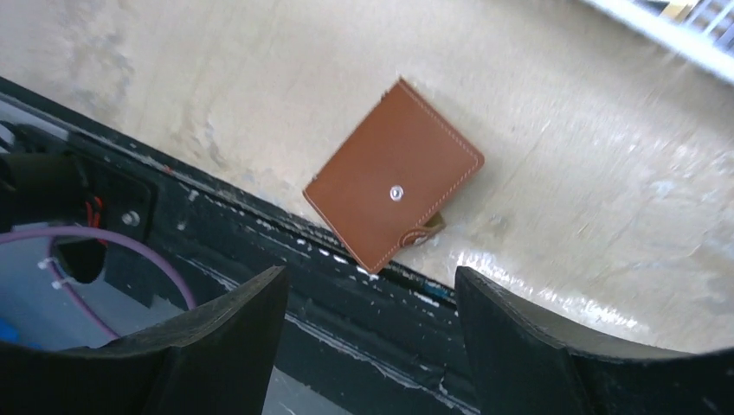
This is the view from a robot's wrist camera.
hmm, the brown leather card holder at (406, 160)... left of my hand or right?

right

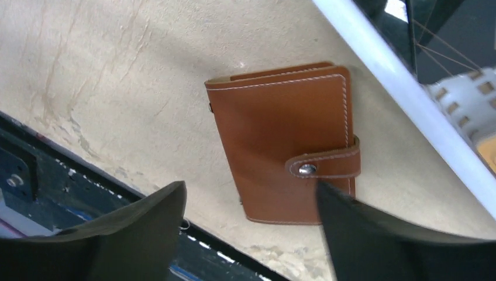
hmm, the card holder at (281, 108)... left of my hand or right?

right

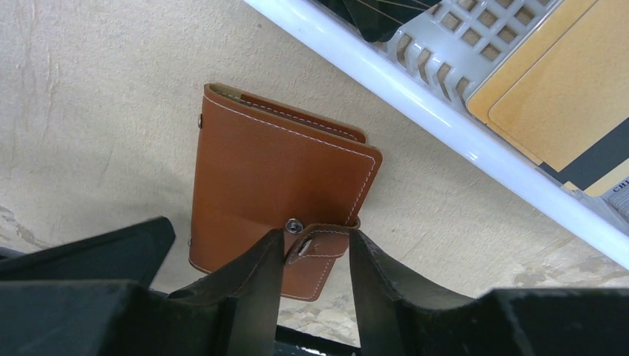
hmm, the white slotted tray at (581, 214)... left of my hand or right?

right

